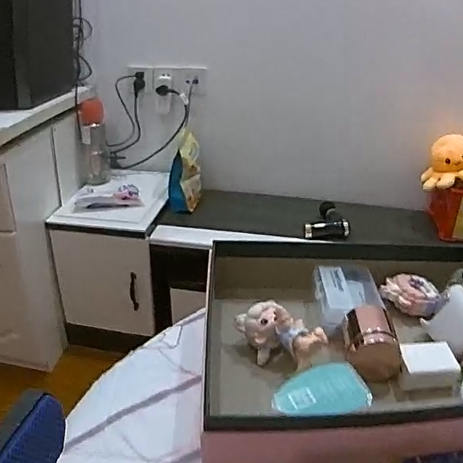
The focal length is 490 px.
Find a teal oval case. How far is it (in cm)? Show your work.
Pixel: (324, 391)
Endpoints: (276, 390), (369, 388)
Apparent size = sqrt((369 - 276)^2 + (390 - 388)^2) = 93 px
Physical size: about 6.7 cm
Depth = focal length * physical size / apparent size = 490 * 6.7 / 93 = 35.3 cm
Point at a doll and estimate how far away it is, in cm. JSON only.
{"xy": [274, 331], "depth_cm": 40.7}
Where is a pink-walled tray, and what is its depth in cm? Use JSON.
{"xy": [378, 449], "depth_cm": 31.0}
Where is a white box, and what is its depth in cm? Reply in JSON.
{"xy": [429, 365], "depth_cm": 38.6}
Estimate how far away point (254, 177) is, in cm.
155.3
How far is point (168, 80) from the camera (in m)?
1.429
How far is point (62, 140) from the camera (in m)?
1.310
